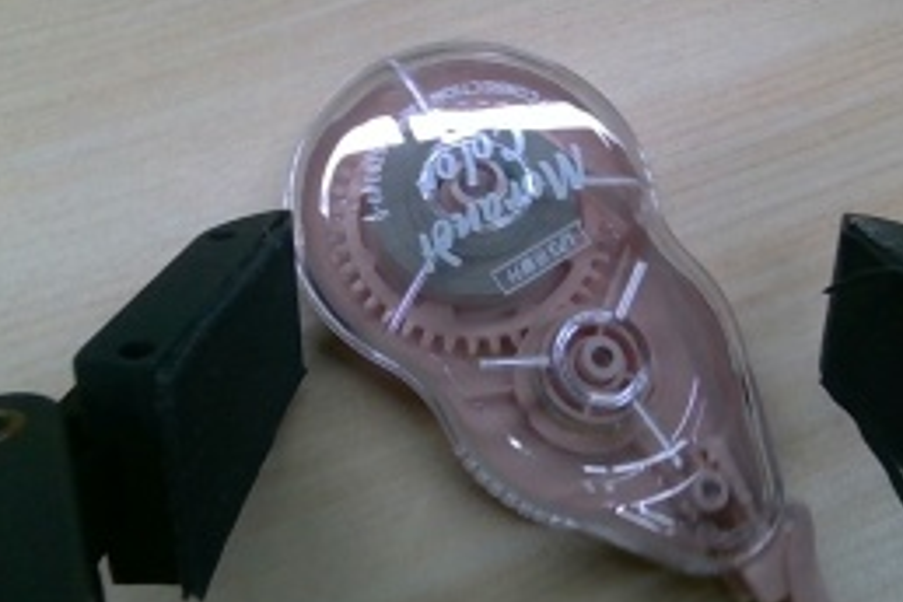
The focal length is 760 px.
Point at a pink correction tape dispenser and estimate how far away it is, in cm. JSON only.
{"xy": [537, 327], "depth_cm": 9.1}
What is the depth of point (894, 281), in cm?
8.1
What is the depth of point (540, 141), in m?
0.098
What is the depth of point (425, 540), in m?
0.100
